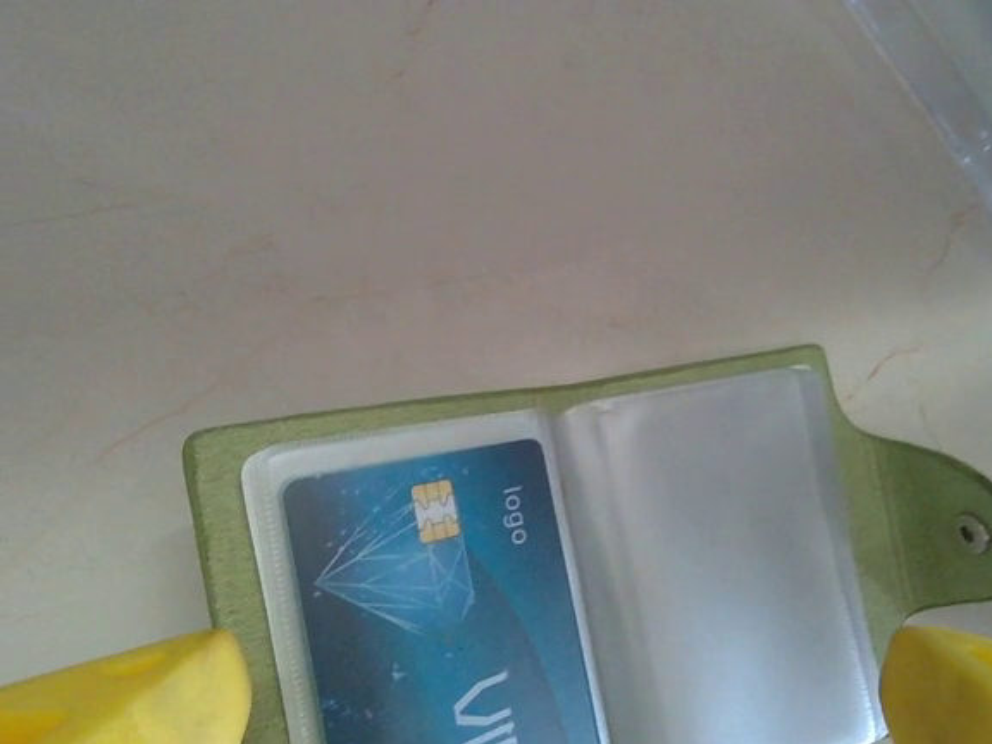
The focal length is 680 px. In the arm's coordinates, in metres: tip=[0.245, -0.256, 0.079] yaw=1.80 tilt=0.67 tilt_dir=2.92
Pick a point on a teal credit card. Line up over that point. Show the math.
Teal credit card: pixel (457, 706)
Where the gripper would land: (495, 621)
Offset right in the picture ≈ -0.008 m
Offset up in the picture ≈ -0.015 m
Picture right, in the arm's axes = (cos(yaw), sin(yaw)) = (cos(1.80), sin(1.80)) = (-0.227, 0.974)
Picture up, in the arm's axes = (-sin(yaw), cos(yaw)) = (-0.974, -0.227)
Move = offset right × picture right + offset up × picture up = -0.008 × (-0.227, 0.974) + (-0.015) × (-0.974, -0.227) = (0.016, -0.004) m
New position = tip + move = (0.245, -0.256) + (0.016, -0.004) = (0.261, -0.260) m
Distance to move = √(0.016² + (-0.004)²) = 0.016 m
Lined up before moving (within 0.02 m)? 0.016 < 0.02, so yes
